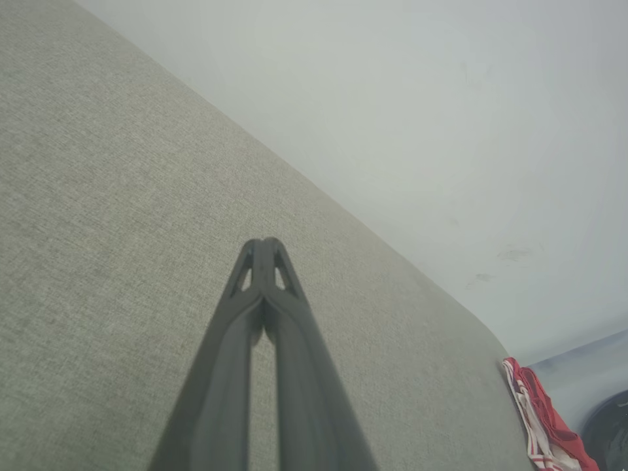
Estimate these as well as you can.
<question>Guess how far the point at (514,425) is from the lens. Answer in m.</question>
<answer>0.463 m</answer>
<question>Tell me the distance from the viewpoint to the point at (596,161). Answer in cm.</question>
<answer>69.1 cm</answer>
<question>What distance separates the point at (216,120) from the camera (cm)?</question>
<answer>37.3 cm</answer>
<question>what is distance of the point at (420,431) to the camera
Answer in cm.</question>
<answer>30.0 cm</answer>
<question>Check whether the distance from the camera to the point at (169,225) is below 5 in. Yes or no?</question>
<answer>no</answer>
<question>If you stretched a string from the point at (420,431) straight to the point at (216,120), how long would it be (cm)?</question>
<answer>38.8 cm</answer>
